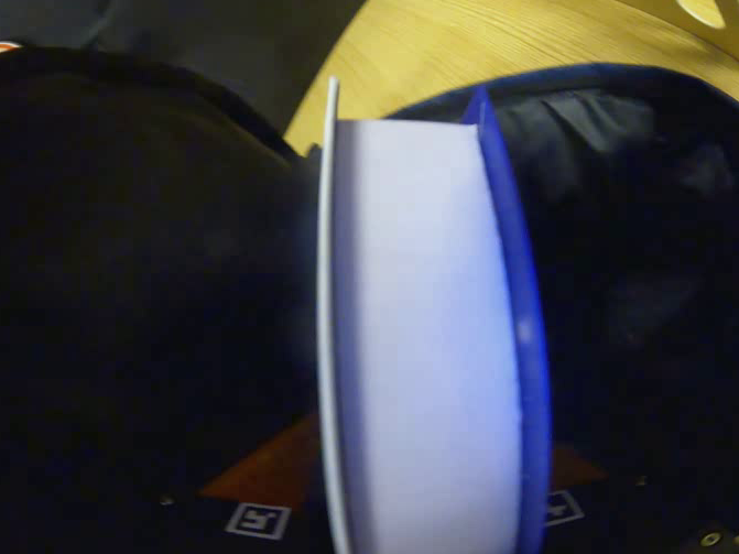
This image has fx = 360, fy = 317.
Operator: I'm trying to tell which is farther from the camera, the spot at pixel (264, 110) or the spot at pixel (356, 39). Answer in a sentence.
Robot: That's the spot at pixel (264, 110).
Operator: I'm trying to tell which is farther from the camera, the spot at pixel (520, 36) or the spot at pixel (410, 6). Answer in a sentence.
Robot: That's the spot at pixel (410, 6).
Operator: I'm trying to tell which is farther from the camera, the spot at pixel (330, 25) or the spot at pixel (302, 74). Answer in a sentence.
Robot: That's the spot at pixel (302, 74).
